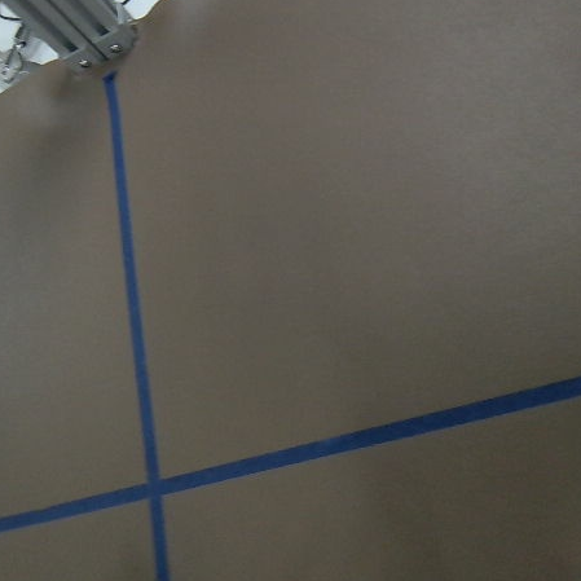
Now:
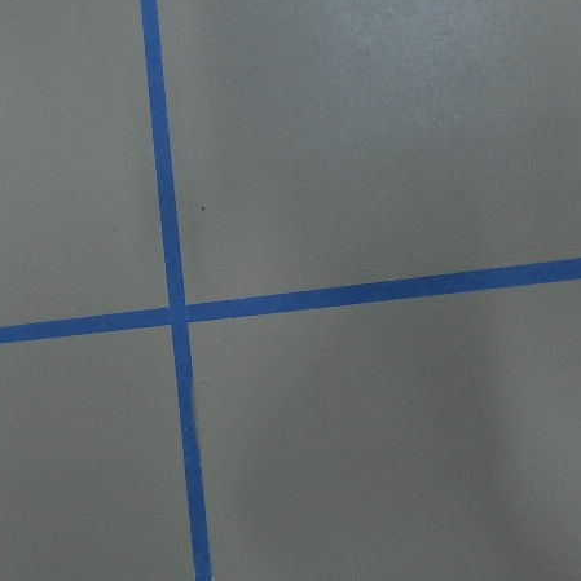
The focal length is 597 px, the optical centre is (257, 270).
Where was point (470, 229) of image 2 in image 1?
out of view
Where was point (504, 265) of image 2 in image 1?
out of view
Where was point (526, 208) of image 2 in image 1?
out of view
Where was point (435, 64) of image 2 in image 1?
out of view
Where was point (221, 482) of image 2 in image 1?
out of view
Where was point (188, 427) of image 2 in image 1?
out of view
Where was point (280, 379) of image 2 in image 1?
out of view
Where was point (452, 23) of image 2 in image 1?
out of view
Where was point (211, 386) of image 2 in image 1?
out of view
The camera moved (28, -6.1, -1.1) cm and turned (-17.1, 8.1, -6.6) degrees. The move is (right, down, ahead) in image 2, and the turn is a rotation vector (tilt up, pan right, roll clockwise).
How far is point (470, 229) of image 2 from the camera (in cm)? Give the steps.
Same point in image 1: out of view, so can't triangulate
Depth ≈ 30.1 cm
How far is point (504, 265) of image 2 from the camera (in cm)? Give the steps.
Same point in image 1: out of view, so can't triangulate
Depth ≈ 29.7 cm
